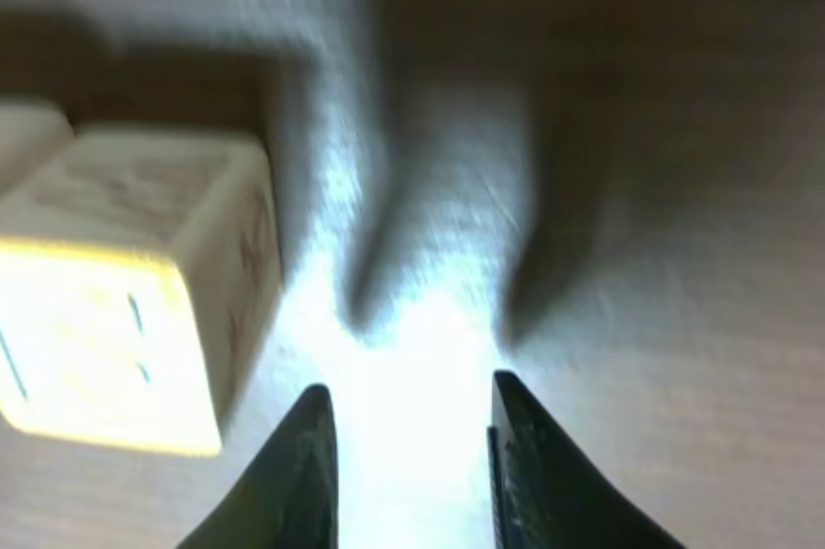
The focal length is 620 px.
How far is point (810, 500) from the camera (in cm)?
11.2
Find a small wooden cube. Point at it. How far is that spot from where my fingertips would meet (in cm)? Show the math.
Where the fingertips would meet: pixel (392, 431), depth ≈ 9.5 cm
Small wooden cube: pixel (110, 275), depth ≈ 6.3 cm
Ahead = object depth - fingertip depth = 6.3 - 9.5 = -3.2 cm
Right of the fingertips ≈ -2.9 cm
Down from the fingertips ≈ -2.8 cm
Total distance = √(ahead² + right² + down²) = √((-3.2)² + (-2.9)² + (-2.8)²) = 5.1 cm
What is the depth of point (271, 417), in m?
0.120
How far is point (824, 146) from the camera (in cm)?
7.8
